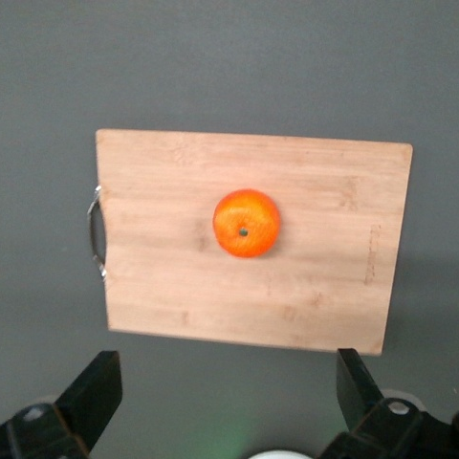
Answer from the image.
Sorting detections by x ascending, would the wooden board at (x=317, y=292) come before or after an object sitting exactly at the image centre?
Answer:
After.
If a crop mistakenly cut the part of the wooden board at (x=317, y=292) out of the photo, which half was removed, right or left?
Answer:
Right.
